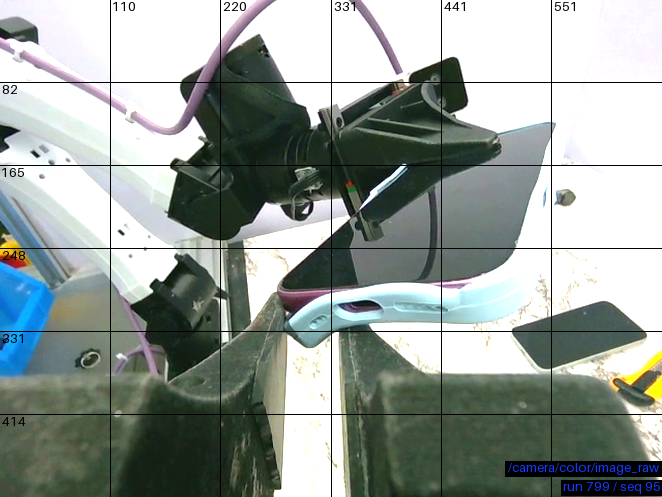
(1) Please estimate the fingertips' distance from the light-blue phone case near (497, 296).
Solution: 70 millimeters
